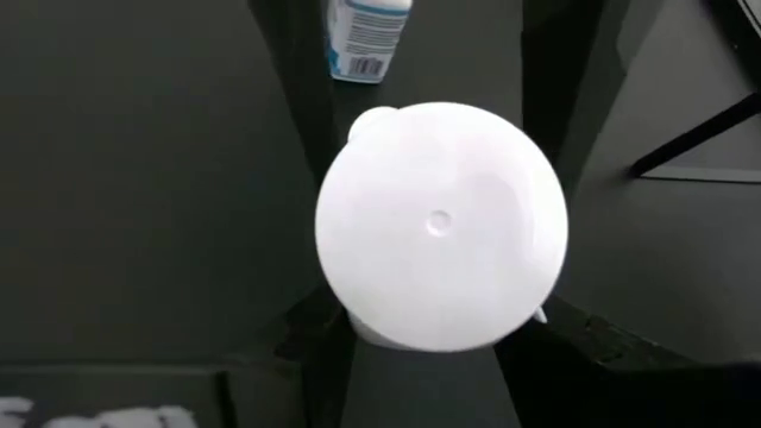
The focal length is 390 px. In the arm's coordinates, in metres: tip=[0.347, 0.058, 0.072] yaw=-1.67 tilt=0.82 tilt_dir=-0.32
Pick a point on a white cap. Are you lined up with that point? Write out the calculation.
White cap: pixel (442, 220)
Where the gripper would land if lowered vertically: (419, 281)
Error right in the image ≈ -0.010 m (as if seen from straight overhead; perspective puts the point's pixel right of the landing spot)
Error up in the image ≈ -0.002 m
Image right, in the arm's axes = (cos(yaw), sin(yaw)) = (cos(-1.67), sin(-1.67)) = (-0.099, -0.995)
Image up, in the arm's axes = (-sin(yaw), cos(yaw)) = (0.995, -0.099)
Move = error right * image right + error up * image up = -0.010 * (-0.099, -0.995) + (-0.002) * (0.995, -0.099) = (-0.001, 0.010) m
New position = tip + move = (0.347, 0.058) + (-0.001, 0.010) = (0.346, 0.068) m
Distance to move = sqrt((-0.001)^2 + 0.010^2) = 0.010 m
Lined up (within 0.02 m)? 0.010 < 0.02, so yes
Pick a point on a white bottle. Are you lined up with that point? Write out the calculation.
White bottle: pixel (365, 21)
Where the gripper would land if lowered vertically: (419, 281)
Error right in the image ≈ -0.011 m
Error up in the image ≈ 0.145 m
Image right, in the arm's axes = (cos(yaw), sin(yaw)) = (cos(-1.67), sin(-1.67)) = (-0.099, -0.995)
Image up, in the arm's axes = (-sin(yaw), cos(yaw)) = (0.995, -0.099)
Move = error right * image right + error up * image up = -0.011 * (-0.099, -0.995) + 0.145 * (0.995, -0.099) = (0.145, -0.003) m
New position = tip + move = (0.347, 0.058) + (0.145, -0.003) = (0.492, 0.055) m
Distance to move = sqrt(0.145^2 + (-0.003)^2) = 0.145 m
Lined up (within 0.02 m)? 0.145 >= 0.02, so no
